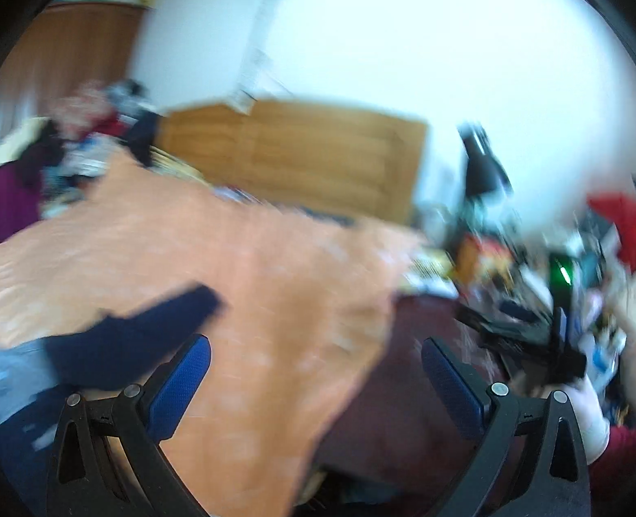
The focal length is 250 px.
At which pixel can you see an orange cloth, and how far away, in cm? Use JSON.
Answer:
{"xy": [253, 279], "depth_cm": 53.1}

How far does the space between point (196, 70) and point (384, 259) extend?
58.46 inches

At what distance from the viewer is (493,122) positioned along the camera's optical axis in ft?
2.069

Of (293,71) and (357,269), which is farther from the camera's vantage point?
(293,71)

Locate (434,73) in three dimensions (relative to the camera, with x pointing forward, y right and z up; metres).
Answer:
(0.653, 0.413, 0.663)

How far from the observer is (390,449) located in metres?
0.256

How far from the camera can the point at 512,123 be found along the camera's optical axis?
599 millimetres

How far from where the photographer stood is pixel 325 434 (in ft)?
0.895

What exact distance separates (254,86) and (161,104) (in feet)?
2.812

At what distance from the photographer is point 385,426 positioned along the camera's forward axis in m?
0.286

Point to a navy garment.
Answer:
[128, 335]

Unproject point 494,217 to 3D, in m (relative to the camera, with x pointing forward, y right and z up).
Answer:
(0.750, 0.642, 0.154)

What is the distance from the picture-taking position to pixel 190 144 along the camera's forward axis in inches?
44.78

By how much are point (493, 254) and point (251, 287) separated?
59.4 cm

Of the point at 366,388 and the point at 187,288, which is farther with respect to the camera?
the point at 187,288

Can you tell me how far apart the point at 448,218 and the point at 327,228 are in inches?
14.73

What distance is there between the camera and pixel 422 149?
0.724 meters

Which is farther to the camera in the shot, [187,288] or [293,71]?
[293,71]

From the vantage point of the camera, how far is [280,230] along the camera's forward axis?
629 mm
